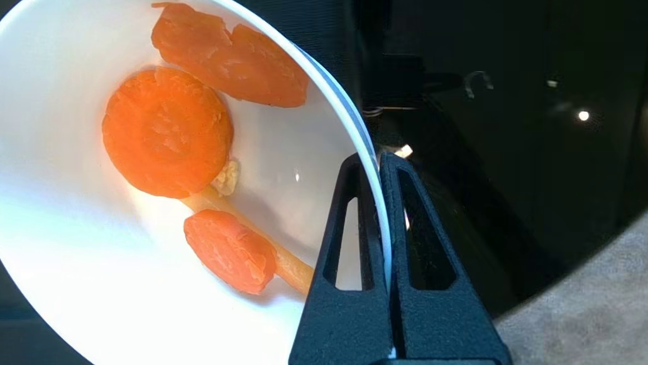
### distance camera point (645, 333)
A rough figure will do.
That's 82 cm.

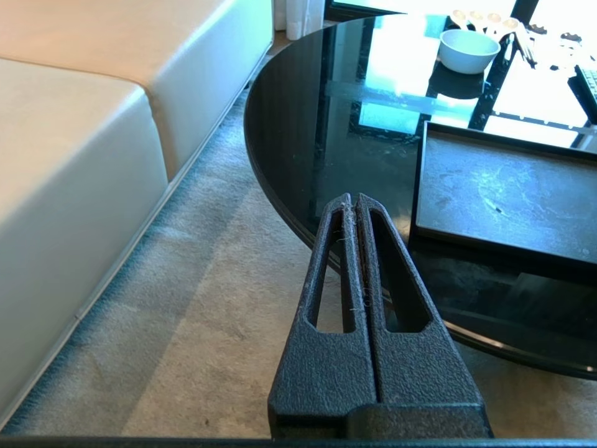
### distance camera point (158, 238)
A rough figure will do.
That's 107 cm.

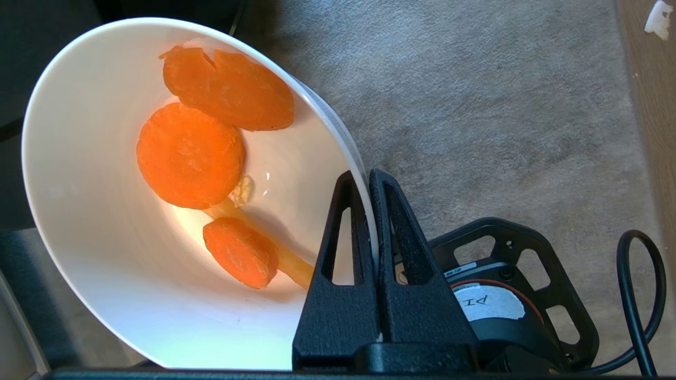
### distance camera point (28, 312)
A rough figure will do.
That's 112 cm.

